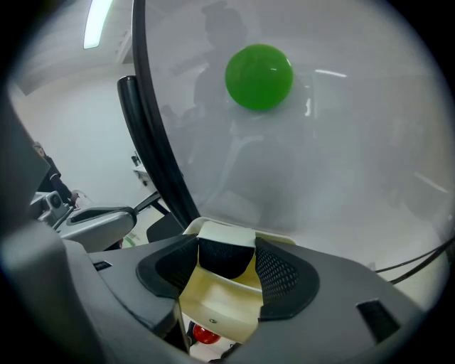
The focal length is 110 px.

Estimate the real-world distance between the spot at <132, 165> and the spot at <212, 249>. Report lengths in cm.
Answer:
Around 244 cm
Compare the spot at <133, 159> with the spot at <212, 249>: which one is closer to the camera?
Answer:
The spot at <212, 249>
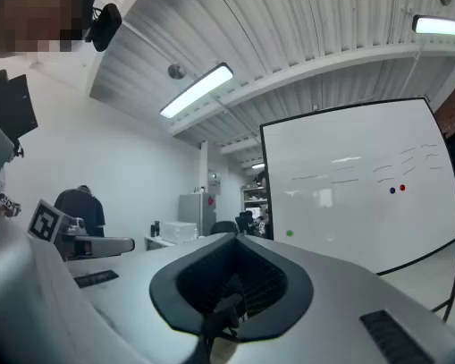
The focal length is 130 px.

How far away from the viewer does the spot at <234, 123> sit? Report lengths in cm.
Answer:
Around 288 cm
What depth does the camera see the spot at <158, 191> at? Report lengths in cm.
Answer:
Around 252 cm
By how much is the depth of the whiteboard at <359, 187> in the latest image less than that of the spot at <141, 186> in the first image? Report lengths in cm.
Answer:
145 cm
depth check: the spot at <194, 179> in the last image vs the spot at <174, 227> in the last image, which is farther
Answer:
The spot at <194, 179> in the last image
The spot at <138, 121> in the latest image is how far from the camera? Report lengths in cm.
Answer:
Around 224 cm
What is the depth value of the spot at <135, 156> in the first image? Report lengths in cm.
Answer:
Around 168 cm
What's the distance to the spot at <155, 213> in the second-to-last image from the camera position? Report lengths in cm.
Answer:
Around 182 cm
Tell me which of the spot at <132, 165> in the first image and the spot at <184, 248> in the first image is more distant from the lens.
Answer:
The spot at <132, 165> in the first image
